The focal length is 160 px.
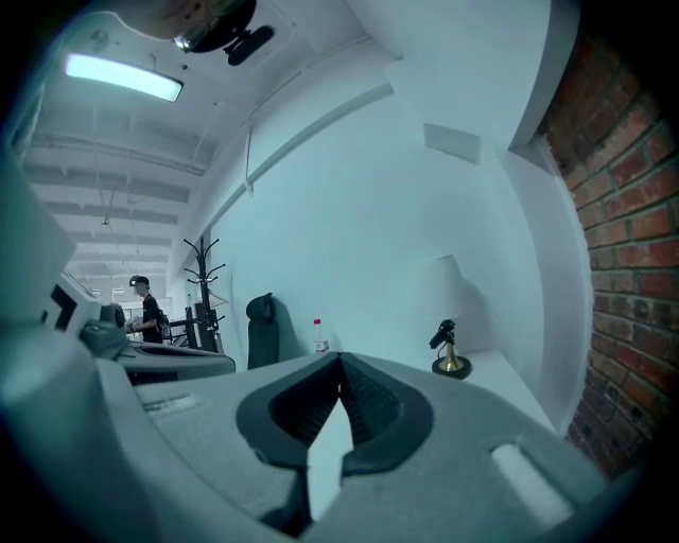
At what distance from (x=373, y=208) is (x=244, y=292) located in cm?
119.3

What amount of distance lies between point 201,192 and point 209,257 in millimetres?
1313

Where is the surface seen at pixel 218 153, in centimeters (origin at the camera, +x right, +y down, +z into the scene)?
(-188.8, -184.6, 178.9)

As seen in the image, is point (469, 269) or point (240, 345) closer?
point (469, 269)

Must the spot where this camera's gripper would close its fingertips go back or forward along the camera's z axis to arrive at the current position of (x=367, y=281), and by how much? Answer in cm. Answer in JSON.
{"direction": "forward", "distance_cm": 59.2}

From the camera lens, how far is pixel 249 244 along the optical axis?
1.189 meters

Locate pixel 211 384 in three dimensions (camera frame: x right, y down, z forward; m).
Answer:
(-0.055, 0.048, 0.050)

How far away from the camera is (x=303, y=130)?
0.857 metres

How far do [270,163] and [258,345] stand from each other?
4.368 feet

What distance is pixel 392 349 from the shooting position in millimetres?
637

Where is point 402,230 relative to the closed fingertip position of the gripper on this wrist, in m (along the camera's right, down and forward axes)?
(0.262, -0.223, 0.515)

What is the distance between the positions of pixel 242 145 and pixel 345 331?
81.43 inches

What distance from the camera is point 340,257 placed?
0.770m

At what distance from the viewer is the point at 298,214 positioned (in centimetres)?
91.3

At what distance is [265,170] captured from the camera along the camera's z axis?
1129mm

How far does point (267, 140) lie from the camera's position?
1.059 m

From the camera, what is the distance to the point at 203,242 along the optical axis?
3.757 feet

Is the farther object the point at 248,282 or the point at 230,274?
the point at 230,274

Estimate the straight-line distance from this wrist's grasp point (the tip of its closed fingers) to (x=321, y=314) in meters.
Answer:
0.742

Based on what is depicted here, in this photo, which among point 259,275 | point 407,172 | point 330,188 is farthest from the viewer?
point 259,275

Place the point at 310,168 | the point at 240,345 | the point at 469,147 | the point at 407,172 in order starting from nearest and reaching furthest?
the point at 469,147 → the point at 407,172 → the point at 310,168 → the point at 240,345

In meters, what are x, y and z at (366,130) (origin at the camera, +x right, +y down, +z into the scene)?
(0.142, -0.759, 0.693)

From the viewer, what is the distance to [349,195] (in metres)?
0.745

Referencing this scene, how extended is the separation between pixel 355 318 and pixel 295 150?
1174mm

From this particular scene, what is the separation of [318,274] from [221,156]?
2.445m

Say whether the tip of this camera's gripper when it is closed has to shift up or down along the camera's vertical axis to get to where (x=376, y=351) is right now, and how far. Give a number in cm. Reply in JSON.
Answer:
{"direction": "down", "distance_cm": 30.4}

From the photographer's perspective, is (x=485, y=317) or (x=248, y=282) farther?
(x=248, y=282)
